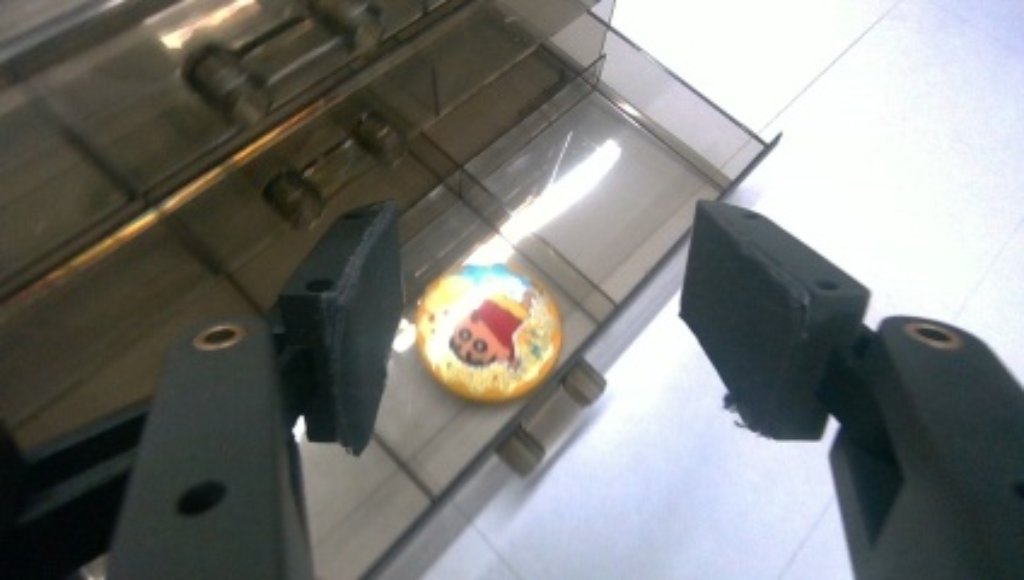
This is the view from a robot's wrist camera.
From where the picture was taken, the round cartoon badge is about 156mm away.
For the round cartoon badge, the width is 41mm.
